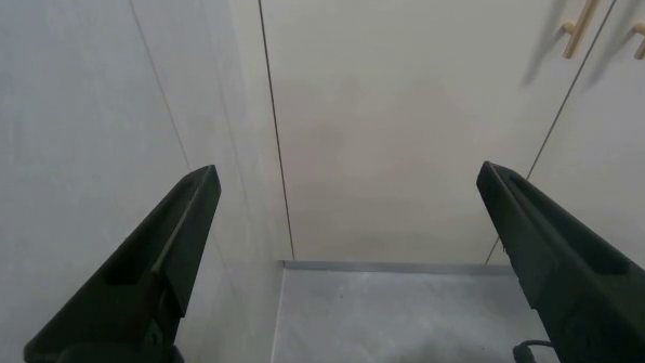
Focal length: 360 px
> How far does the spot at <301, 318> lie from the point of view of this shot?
About 76 centimetres.
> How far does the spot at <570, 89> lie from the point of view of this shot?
About 46 centimetres.
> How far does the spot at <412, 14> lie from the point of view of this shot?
About 40 centimetres.
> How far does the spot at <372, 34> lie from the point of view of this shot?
About 41 centimetres.
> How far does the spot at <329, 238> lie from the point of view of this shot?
About 69 centimetres.
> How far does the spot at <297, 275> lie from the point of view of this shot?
About 83 centimetres.
